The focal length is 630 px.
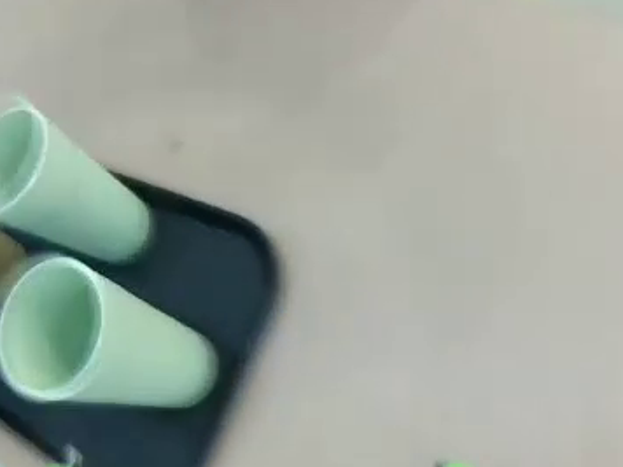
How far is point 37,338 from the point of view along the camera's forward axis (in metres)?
0.396

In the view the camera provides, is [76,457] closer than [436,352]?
No

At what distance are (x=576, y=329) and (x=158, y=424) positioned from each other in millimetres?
333

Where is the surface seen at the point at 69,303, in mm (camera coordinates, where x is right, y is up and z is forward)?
(-165, -46, 410)

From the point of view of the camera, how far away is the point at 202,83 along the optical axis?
1.939ft

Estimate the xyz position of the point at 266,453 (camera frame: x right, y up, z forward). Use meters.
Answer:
(-0.032, -0.165, 0.457)

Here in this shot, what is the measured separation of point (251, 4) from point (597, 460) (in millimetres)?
506

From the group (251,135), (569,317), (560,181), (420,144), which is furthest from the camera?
(251,135)

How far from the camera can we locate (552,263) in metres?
0.438

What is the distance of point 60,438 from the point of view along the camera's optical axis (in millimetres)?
519

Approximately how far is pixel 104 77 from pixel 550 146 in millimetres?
447

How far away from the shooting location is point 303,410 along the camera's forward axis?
18.13 inches

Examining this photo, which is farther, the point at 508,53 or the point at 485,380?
the point at 508,53

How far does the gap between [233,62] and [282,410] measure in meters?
0.324

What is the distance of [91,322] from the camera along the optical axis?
43.7 centimetres

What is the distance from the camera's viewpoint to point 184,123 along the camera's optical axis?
582mm

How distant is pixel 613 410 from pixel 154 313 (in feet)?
1.060

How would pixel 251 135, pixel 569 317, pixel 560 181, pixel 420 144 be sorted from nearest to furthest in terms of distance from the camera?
pixel 569 317
pixel 560 181
pixel 420 144
pixel 251 135

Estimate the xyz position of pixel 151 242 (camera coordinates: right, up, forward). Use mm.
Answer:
(-142, -7, 552)

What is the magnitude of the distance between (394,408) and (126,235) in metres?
0.267

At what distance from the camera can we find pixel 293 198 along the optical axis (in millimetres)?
521

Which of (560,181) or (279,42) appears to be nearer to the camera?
(560,181)

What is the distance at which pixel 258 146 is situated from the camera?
0.548m
